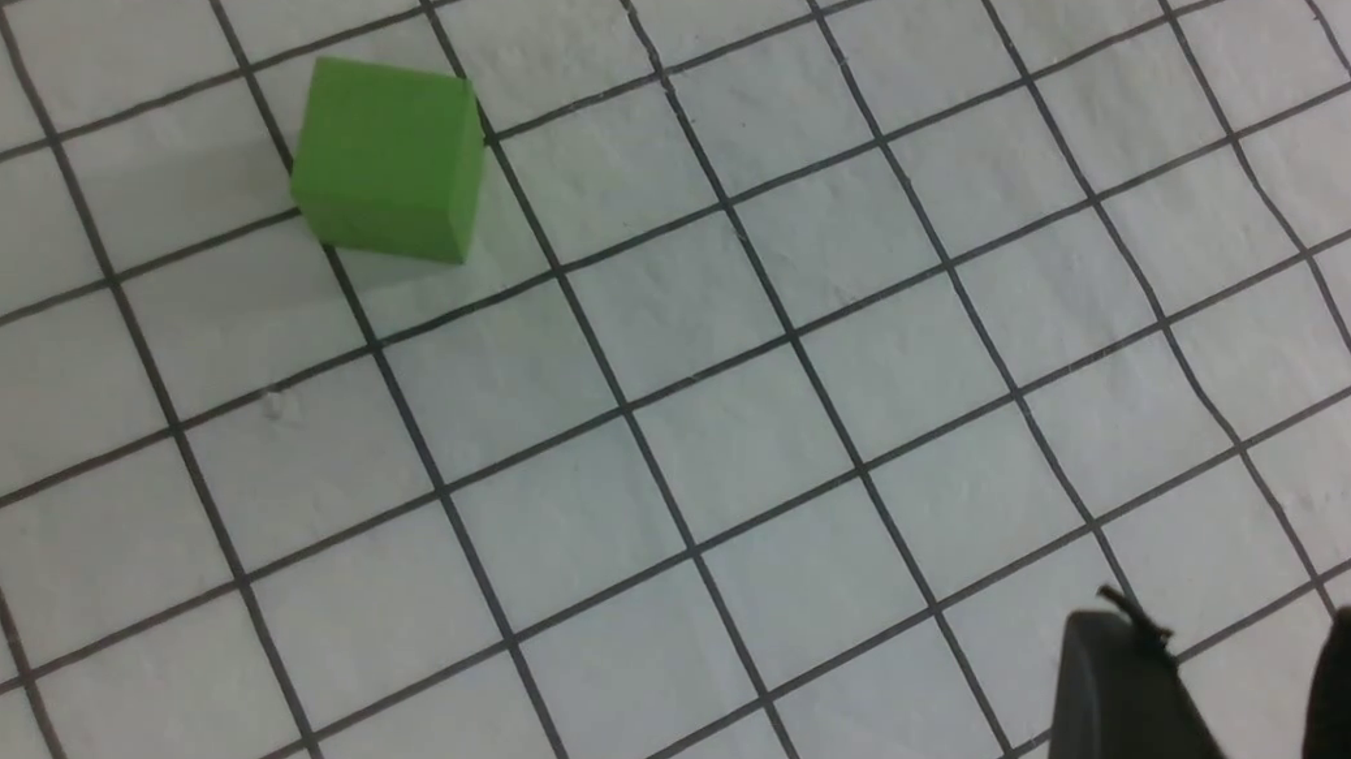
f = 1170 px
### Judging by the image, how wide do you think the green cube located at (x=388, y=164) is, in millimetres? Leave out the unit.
41

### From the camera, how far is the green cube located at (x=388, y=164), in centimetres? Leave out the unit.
26

